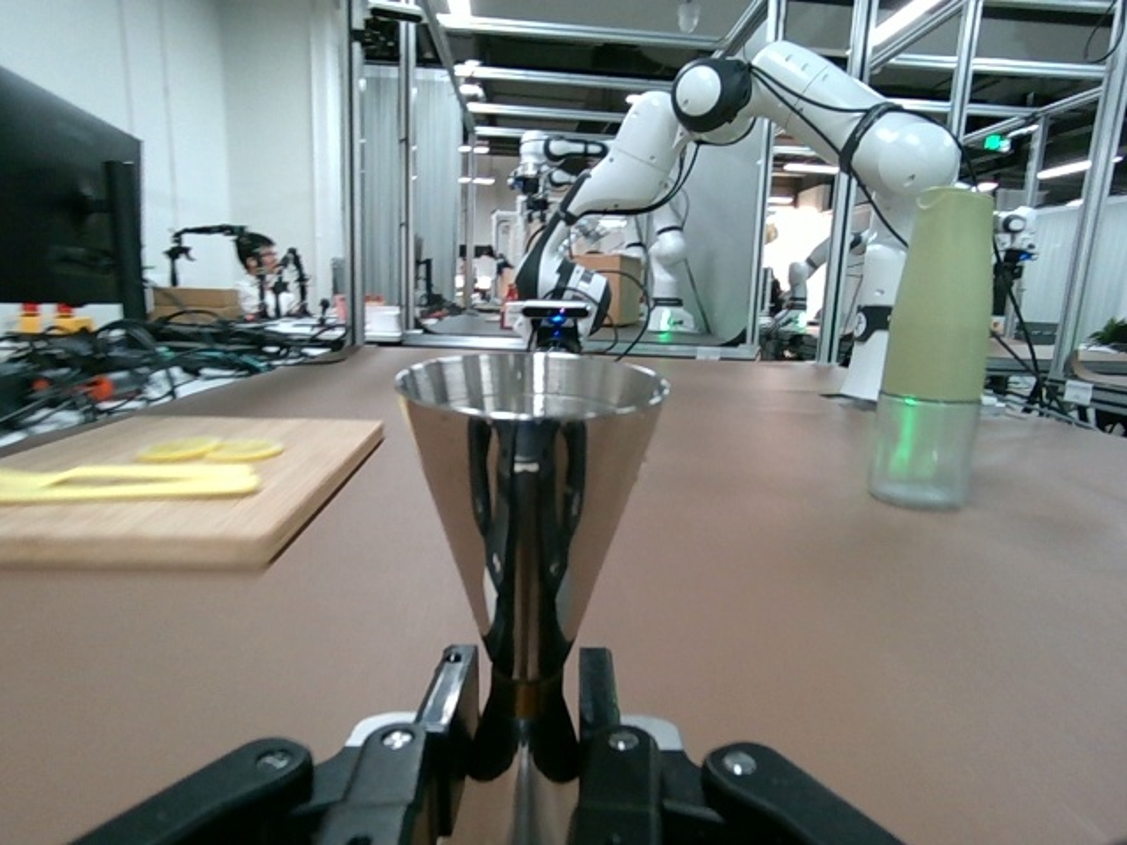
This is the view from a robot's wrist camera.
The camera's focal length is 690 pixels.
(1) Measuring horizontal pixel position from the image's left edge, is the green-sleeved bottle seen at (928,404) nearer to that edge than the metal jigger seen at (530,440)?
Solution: no
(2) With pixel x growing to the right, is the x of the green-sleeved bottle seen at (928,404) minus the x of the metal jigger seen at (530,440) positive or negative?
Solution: positive
